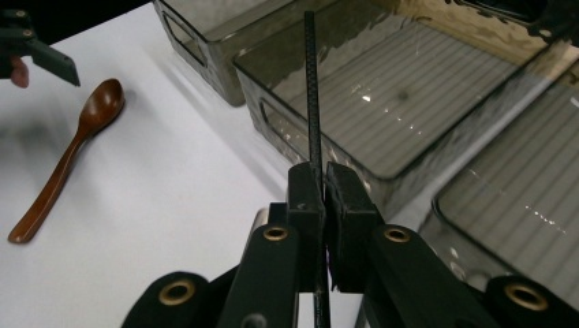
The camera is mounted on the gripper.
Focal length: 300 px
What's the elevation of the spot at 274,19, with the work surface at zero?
7.1 centimetres
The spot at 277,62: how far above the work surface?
3.7 centimetres
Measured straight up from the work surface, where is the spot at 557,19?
4.1 centimetres
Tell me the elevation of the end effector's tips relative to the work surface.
11.3 centimetres
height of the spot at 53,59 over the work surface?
8.4 centimetres
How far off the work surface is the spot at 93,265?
0.0 centimetres
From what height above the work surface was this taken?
21.0 centimetres
